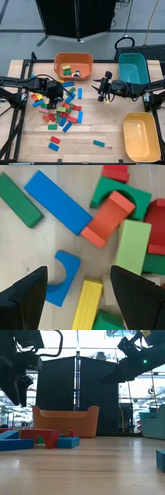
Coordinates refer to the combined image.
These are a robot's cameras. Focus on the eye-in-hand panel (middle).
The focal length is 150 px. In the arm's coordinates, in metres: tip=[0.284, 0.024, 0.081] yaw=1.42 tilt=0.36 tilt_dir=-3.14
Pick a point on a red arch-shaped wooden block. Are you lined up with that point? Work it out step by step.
Red arch-shaped wooden block: at (161, 225)
Spot straight below the gripper: (78, 265)
Error right in the image ≈ 0.097 m
Error up in the image ≈ 0.046 m
Image right, in the arm's axes = (cos(yaw), sin(yaw)) = (cos(1.42), sin(1.42)) = (0.150, 0.989)
Image up, in the arm's axes = (-sin(yaw), cos(yaw)) = (-0.989, 0.150)
Move = error right × image right + error up × image up = 0.097 × (0.150, 0.989) + 0.046 × (-0.989, 0.150) = (-0.031, 0.103) m
Goal = tip + move = (0.284, 0.024) + (-0.031, 0.103) = (0.253, 0.127) m
Length of the move = √((-0.031)² + 0.103²) = 0.108 m
Lined up (within 0.02 m)? 0.108 ≥ 0.02, so no
